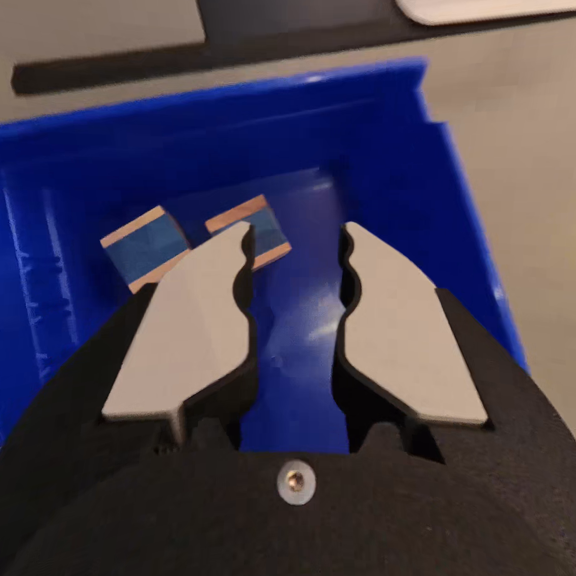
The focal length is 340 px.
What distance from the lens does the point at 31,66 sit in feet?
0.74

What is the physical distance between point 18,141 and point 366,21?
26.4 centimetres

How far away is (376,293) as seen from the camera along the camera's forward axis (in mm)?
92

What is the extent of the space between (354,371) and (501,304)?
11.5 centimetres

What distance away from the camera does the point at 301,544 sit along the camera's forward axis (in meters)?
0.05

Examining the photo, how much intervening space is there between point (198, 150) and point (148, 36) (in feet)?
0.45

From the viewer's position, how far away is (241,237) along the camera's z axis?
0.11 metres

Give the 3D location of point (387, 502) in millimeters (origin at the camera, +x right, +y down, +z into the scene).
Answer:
(14, 30, 51)

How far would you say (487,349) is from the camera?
77 mm

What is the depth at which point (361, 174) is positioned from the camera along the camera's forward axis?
232 millimetres

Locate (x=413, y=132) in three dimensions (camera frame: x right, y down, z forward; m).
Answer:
(0.068, -0.084, 0.168)

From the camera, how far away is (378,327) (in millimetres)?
82

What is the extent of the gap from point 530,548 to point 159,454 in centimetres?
5.6

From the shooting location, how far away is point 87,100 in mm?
230

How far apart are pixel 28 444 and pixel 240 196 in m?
0.20

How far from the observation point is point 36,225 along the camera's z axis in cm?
17.0

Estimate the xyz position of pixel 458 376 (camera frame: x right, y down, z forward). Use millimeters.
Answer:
(36, 18, 72)
